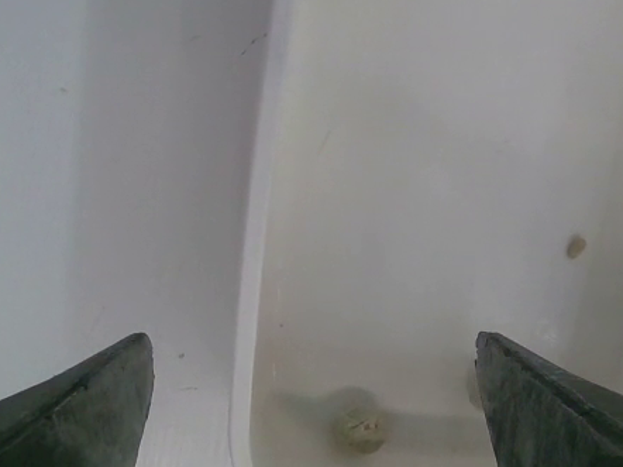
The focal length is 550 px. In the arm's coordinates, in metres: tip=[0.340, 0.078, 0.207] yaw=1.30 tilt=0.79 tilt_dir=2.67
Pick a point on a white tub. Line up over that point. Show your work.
White tub: pixel (481, 102)
Going straight down, the gripper lands at: (255, 278)
Offset right in the image ≈ 0.146 m
Offset up in the image ≈ 0.109 m
Image right, in the arm's axes = (cos(yaw), sin(yaw)) = (cos(1.30), sin(1.30)) = (0.267, 0.964)
Image up, in the arm's axes = (-sin(yaw), cos(yaw)) = (-0.964, 0.267)
Move = offset right * image right + offset up * image up = 0.146 * (0.267, 0.964) + 0.109 * (-0.964, 0.267) = (-0.066, 0.170) m
Target = tip + move = (0.340, 0.078) + (-0.066, 0.170) = (0.274, 0.248) m
Length of the move = sqrt((-0.066)^2 + 0.170^2) = 0.182 m
Lined up before the move (within 0.02 m)? 0.182 >= 0.02, so no
